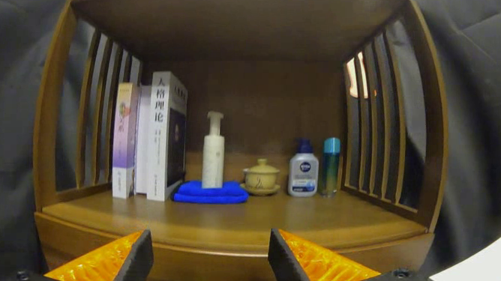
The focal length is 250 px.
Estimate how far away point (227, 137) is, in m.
0.605
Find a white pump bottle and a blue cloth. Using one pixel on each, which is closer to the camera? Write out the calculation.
White pump bottle: pixel (213, 150), depth ~ 49.6 cm
Blue cloth: pixel (190, 192), depth ~ 42.7 cm
Depths: 42.7 < 49.6
Answer: blue cloth
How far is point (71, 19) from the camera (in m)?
0.311
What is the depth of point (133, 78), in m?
0.604
